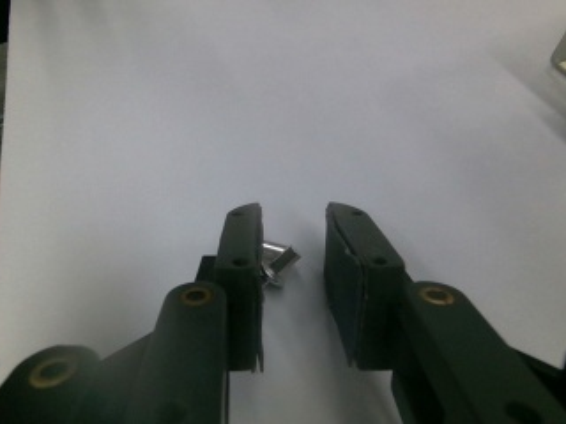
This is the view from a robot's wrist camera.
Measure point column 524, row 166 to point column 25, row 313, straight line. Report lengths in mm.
165 millimetres
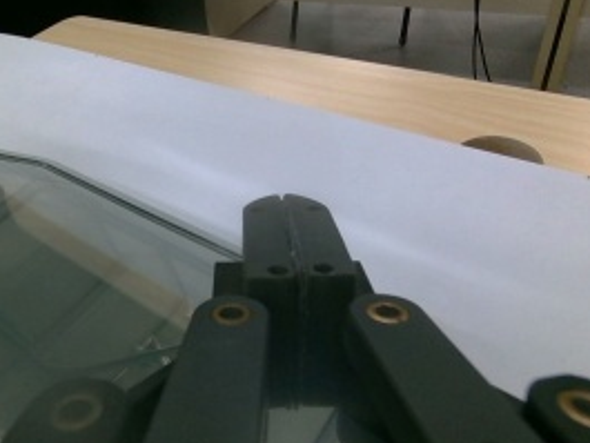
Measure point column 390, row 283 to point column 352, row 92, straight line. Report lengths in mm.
201 millimetres
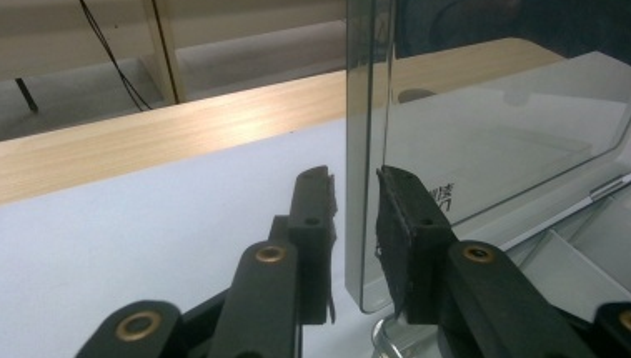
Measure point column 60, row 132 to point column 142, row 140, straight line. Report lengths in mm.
66 millimetres
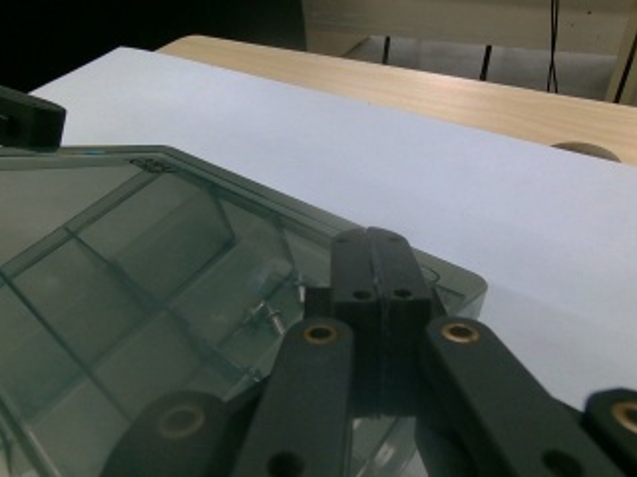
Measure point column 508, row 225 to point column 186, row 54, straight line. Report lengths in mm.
488 millimetres
